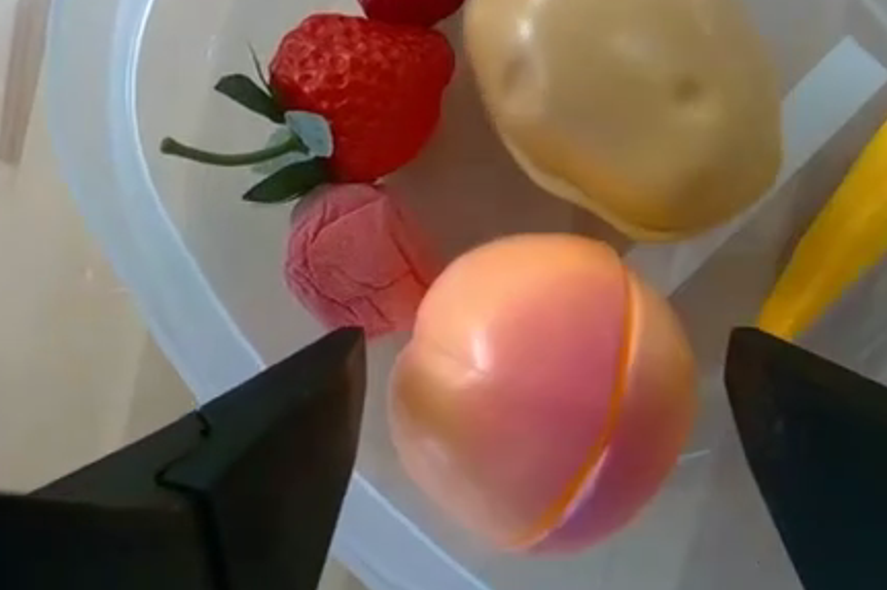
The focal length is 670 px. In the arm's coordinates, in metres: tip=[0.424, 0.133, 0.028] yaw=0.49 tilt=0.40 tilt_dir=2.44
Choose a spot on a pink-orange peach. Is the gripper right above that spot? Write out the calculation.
Pink-orange peach: at (544, 381)
Going straight down, the gripper lands at: (562, 363)
Error right in the image ~ -0.001 m
Error up in the image ~ 0.000 m
Image right, in the arm's axes = (cos(yaw), sin(yaw)) = (cos(0.49), sin(0.49)) = (0.882, 0.471)
Image up, in the arm's axes = (-sin(yaw), cos(yaw)) = (-0.471, 0.882)
Move = error right * image right + error up * image up = -0.001 * (0.882, 0.471) + 0.000 * (-0.471, 0.882) = (-0.001, 0.000) m
New position = tip + move = (0.424, 0.133) + (-0.001, 0.000) = (0.423, 0.133) m
Distance to move = sqrt((-0.001)**2 + 0.000**2) = 0.001 m
Lined up (within 0.02 m)? 0.001 < 0.02, so yes
